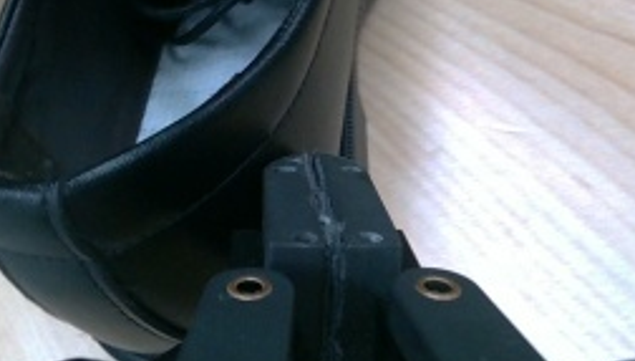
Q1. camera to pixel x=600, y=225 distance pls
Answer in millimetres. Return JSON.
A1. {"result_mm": 153}

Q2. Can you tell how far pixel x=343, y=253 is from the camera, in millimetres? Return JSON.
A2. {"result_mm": 78}

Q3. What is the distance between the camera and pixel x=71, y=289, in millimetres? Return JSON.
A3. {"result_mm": 90}

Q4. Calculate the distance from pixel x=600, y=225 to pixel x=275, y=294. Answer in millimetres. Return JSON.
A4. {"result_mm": 115}

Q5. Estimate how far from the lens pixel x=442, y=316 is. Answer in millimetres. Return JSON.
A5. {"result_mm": 68}

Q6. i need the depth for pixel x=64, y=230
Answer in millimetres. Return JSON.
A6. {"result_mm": 77}

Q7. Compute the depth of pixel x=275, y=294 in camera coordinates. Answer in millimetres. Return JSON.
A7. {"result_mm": 70}

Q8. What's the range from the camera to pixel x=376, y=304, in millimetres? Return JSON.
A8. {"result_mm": 80}

